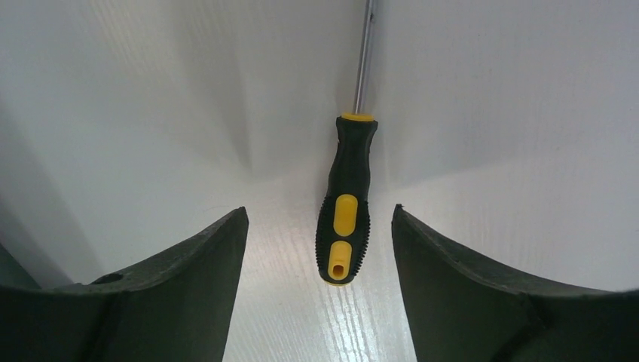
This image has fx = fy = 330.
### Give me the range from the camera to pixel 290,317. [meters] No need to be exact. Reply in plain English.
Approximately 0.20 m.

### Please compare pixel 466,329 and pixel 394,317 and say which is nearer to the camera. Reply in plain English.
Closer: pixel 466,329

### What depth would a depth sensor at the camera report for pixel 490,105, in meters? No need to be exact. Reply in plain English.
It's roughly 0.15 m from the lens.

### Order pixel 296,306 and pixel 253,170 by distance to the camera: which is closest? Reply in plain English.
Pixel 253,170, I think.

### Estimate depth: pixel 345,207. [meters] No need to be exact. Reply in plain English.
Roughly 0.15 m from the viewpoint.

